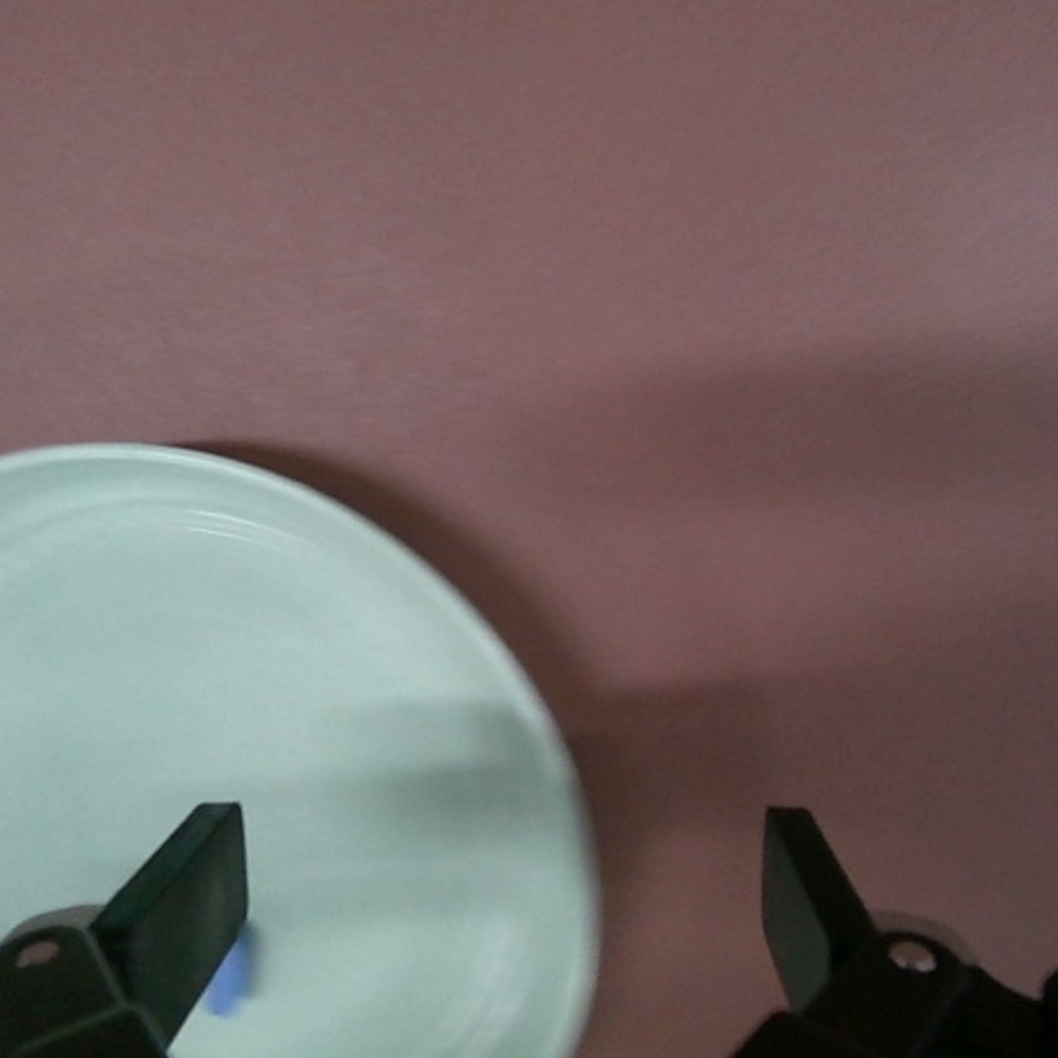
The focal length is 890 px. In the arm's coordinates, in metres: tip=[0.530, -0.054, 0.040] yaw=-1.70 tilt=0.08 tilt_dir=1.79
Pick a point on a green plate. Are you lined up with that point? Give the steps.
Green plate: pixel (87, 639)
Where the gripper would land: (523, 784)
Gap right in the image ≈ -0.105 m
Gap up in the image ≈ 0.032 m
Image right, in the arm's axes = (cos(yaw), sin(yaw)) = (cos(-1.70), sin(-1.70)) = (-0.129, -0.992)
Image up, in the arm's axes = (-sin(yaw), cos(yaw)) = (0.992, -0.129)
Move = gap right × image right + gap up × image up = -0.105 × (-0.129, -0.992) + 0.032 × (0.992, -0.129) = (0.045, 0.100) m
Target = tip + move = (0.530, -0.054) + (0.045, 0.100) = (0.575, 0.046) m
Length of the move = √(0.045² + 0.100²) = 0.110 m
Lined up (within 0.02 m)? 0.110 ≥ 0.02, so no
